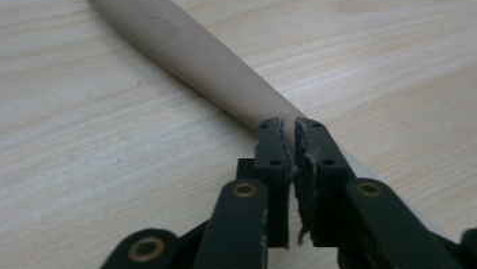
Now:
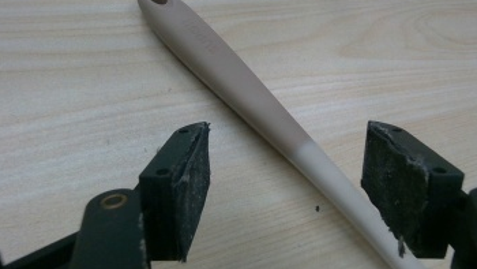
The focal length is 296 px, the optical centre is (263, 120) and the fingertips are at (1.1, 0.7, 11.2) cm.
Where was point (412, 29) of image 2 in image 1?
out of view
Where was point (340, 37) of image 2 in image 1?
out of view
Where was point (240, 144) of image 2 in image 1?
[229, 137]
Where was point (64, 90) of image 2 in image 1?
[9, 102]
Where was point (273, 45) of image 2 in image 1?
[257, 11]
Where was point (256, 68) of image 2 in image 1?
[241, 42]
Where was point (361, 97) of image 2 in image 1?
[371, 58]
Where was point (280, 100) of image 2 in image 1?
[273, 77]
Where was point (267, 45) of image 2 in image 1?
[251, 12]
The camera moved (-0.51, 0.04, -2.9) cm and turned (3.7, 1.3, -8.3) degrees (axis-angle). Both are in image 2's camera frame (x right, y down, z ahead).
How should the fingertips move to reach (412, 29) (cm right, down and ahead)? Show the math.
In image 1: out of view, so can't triangulate
Estimated depth: about 23.3 cm
Right of the camera: about 11.9 cm
Down from the camera: about -7.3 cm
From the fingertips = (right, down, depth) - fingertips = (11.9, -7.3, 23.3) - (1.1, 0.7, 11.2) = (10.8, -8.0, 12.1) cm
Between the fingers? no
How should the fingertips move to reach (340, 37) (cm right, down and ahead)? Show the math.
In image 1: out of view, so can't triangulate
Estimated depth: about 20.8 cm
Right of the camera = (x - centre x) * depth / focal length = (340 - 263) * 20.8 / 296 = 5.4 cm
Down from the camera = (y - centre y) * depth / focal length = (37 - 120) * 20.8 / 296 = -5.8 cm
From the fingertips = (right, down, depth) - fingertips = (5.4, -5.8, 20.8) - (1.1, 0.7, 11.2) = (4.3, -6.5, 9.6) cm
Between the fingers? no
